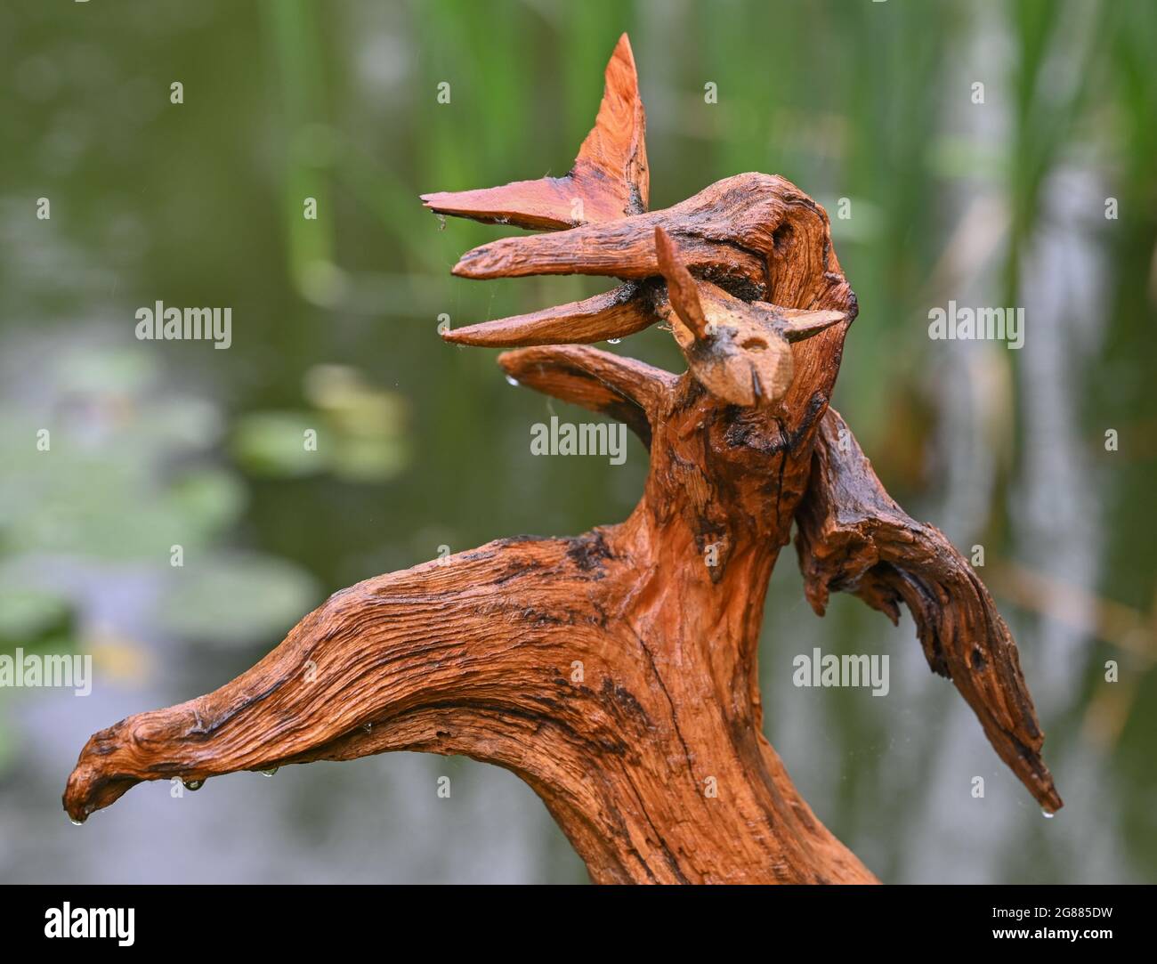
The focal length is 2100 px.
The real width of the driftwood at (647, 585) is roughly 29 cm.
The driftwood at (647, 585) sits 66 cm from the camera.
